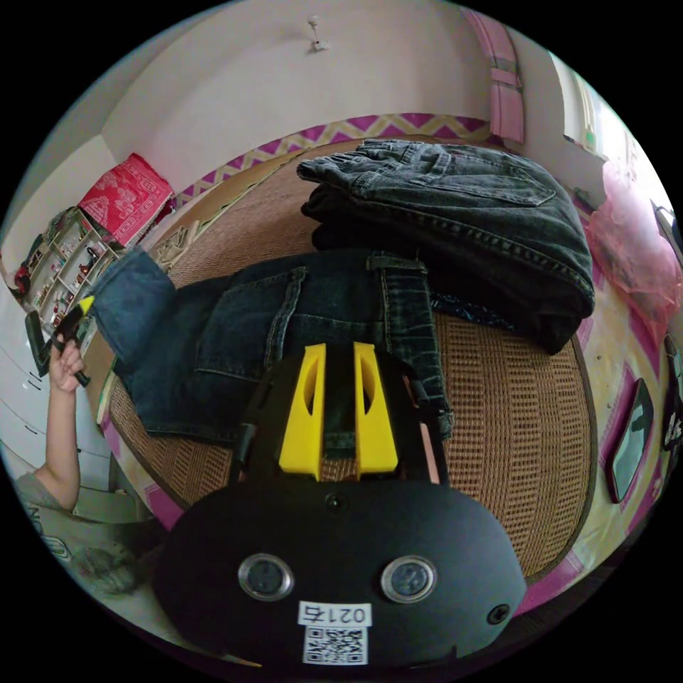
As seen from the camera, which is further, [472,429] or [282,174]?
[282,174]

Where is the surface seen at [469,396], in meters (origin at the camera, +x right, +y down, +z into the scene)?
(0.135, 0.053, 0.192)

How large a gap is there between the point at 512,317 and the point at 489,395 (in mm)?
101

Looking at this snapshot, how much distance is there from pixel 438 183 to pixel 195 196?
3.082 m

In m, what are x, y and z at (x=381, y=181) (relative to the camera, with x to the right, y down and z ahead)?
(0.046, -0.206, 0.200)

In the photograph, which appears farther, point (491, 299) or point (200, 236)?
point (200, 236)

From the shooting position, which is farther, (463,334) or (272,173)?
(272,173)

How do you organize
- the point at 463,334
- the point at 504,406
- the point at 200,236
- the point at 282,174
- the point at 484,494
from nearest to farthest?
the point at 484,494
the point at 504,406
the point at 463,334
the point at 200,236
the point at 282,174

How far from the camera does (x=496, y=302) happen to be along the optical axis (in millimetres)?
202

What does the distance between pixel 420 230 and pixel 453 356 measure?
0.500 feet

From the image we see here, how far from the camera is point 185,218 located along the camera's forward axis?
3.465 feet

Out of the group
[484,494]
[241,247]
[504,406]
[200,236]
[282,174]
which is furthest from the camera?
[282,174]

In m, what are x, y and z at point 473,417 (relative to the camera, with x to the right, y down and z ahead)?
(0.136, 0.074, 0.181)

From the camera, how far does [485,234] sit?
159 mm

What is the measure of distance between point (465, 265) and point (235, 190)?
1.440 m

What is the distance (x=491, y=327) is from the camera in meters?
0.220

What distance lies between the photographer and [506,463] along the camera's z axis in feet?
0.486

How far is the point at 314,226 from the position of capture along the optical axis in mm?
430

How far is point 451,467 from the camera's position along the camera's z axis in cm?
15.8

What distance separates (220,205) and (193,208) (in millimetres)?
797

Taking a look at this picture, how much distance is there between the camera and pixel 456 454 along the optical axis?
16.9 centimetres

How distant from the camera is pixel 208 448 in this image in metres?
0.221

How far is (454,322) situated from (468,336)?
26mm
